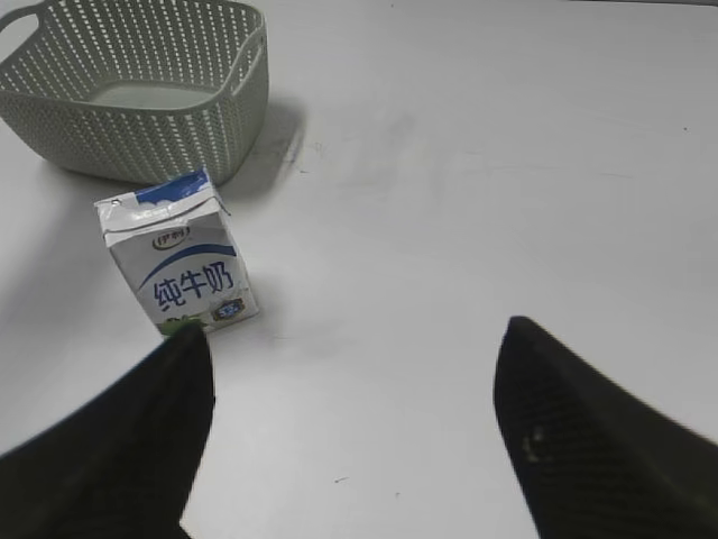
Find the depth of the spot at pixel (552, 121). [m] 0.493
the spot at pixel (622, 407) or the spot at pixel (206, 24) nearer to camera spot at pixel (622, 407)
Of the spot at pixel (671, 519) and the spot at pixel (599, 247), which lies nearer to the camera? spot at pixel (671, 519)
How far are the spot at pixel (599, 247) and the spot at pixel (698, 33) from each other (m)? 0.319
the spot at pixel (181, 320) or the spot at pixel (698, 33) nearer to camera spot at pixel (181, 320)
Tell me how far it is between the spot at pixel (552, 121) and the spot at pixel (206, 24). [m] 0.328
